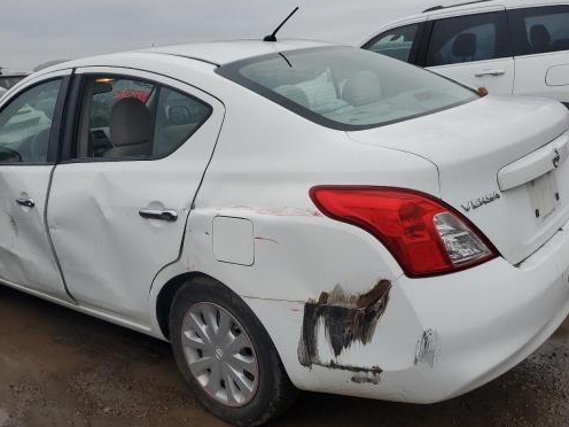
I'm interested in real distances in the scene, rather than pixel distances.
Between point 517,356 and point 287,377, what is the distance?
0.85 meters

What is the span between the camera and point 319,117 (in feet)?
7.80

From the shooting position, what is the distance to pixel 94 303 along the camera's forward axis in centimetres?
315

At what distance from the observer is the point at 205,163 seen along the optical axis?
8.22 ft

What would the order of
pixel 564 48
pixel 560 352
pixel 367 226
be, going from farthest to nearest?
1. pixel 564 48
2. pixel 560 352
3. pixel 367 226

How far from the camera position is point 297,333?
2221 mm

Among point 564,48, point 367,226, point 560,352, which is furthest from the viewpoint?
point 564,48

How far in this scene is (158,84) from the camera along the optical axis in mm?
2794

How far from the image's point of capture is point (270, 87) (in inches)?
101

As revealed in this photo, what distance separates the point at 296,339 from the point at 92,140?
160cm

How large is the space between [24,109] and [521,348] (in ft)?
9.68

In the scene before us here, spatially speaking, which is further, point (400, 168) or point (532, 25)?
point (532, 25)

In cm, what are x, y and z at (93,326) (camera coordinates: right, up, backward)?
(-120, -71, -387)

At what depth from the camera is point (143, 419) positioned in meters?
2.81

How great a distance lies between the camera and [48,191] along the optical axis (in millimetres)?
3182

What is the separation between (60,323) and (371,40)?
12.8 feet

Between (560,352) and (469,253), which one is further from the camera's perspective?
(560,352)

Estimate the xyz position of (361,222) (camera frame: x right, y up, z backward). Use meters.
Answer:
(0.25, -0.03, -2.04)

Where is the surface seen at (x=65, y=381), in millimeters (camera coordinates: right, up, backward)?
(-1145, -881, -3215)

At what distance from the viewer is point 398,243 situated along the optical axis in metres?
2.01

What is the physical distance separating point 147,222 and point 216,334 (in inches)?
22.2

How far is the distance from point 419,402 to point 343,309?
0.40 metres

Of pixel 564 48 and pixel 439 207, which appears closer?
pixel 439 207
